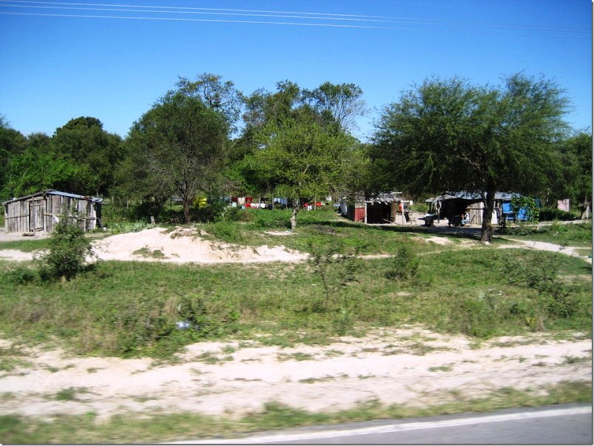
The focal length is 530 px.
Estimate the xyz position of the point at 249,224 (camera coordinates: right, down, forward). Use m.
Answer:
(-3.13, 0.10, 35.00)

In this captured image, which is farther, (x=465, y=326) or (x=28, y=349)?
(x=465, y=326)

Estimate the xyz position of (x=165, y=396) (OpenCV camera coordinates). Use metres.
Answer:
(-1.56, 2.06, 6.24)

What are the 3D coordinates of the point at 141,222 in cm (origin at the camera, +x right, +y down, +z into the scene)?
(-1072, -6, 3644)

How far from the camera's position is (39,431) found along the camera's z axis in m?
5.17

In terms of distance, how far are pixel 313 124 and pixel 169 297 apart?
26.7m

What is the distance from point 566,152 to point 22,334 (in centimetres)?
3494

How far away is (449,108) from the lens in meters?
29.8

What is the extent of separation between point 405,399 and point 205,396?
7.75ft

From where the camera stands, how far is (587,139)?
40.5 metres

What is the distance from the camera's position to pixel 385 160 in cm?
3300

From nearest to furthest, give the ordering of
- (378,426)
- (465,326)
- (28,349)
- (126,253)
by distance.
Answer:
(378,426) → (28,349) → (465,326) → (126,253)

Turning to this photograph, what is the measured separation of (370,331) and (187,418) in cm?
472

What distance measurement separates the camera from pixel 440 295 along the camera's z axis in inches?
505

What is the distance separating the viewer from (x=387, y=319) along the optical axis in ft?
33.9

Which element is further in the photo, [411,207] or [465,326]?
[411,207]

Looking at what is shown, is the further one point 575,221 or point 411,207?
point 411,207

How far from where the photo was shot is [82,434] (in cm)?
512

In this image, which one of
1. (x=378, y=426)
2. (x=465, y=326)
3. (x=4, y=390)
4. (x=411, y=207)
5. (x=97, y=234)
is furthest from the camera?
(x=411, y=207)

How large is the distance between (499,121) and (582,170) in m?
14.8

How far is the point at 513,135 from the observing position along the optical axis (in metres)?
28.8

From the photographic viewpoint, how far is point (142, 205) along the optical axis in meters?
42.1

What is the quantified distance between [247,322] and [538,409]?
5498mm
